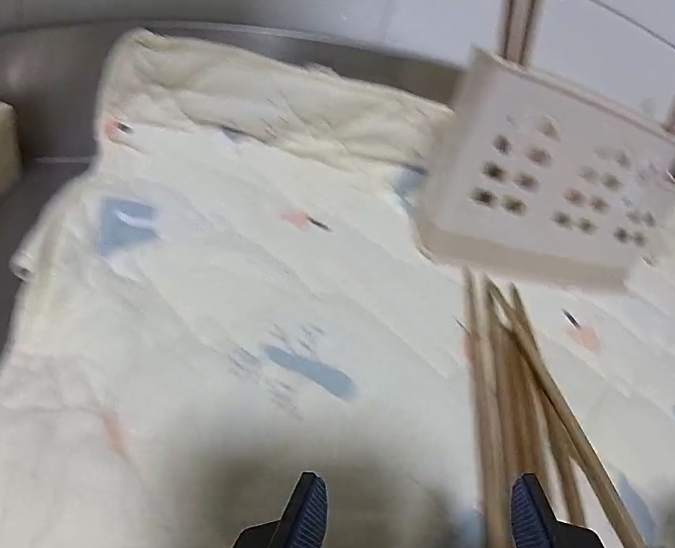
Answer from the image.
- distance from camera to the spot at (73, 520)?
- 0.139 m
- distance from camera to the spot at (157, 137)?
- 0.345 m
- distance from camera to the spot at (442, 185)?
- 0.310 m
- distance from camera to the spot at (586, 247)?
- 0.323 m
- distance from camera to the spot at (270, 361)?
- 0.222 m
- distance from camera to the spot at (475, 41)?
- 0.375 m
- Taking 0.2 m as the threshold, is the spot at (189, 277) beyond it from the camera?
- yes
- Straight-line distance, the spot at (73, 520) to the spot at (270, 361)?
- 0.115 m
